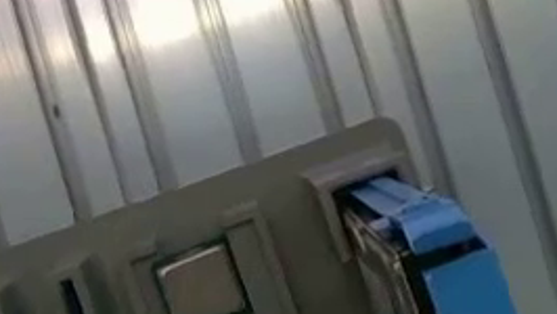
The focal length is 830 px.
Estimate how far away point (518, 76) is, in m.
0.383
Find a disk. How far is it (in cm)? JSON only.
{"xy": [453, 285], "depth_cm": 21.8}
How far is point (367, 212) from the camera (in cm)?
28.0
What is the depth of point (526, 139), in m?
0.385
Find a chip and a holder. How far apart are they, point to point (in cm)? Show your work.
Chip: at (210, 289), depth: about 35.6 cm
Holder: at (74, 298), depth: about 34.3 cm
Difference across the image: about 5.5 cm
Depth difference = 35.6 - 34.3 = 1.3 cm
Straight-line distance = sqrt(difference across the image^2 + depth difference^2) = sqrt(5.5^2 + 1.3^2) = 5.7 cm
